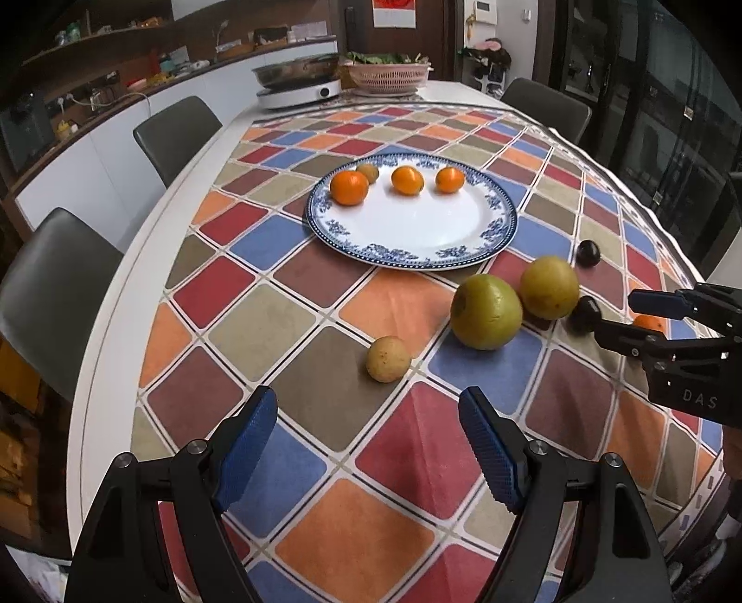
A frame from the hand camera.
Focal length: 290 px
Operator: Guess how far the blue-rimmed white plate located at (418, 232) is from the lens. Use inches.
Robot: That's 10 in.
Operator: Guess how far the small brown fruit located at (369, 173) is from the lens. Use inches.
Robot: That's 12 in.
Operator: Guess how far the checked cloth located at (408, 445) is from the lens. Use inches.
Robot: That's 6 in.
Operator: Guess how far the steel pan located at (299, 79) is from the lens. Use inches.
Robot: That's 21 in.
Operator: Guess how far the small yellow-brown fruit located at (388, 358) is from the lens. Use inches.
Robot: That's 6 in.
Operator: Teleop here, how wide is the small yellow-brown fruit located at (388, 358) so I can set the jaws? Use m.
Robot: Somewhere near 0.03 m.
